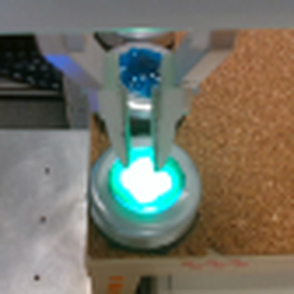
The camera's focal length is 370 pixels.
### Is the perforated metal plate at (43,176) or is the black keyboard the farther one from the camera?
the black keyboard

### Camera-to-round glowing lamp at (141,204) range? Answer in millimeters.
205 mm

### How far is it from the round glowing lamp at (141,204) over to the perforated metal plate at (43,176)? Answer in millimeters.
571 mm

